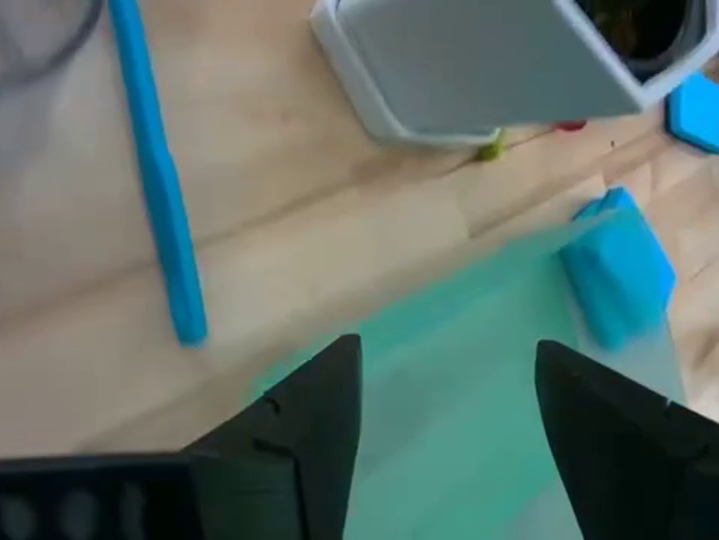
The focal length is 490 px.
Prompt: Robot, is the light-blue sponge seen at (x=619, y=267) under 0.59 meters from your finger tips? True or false?
Response: true

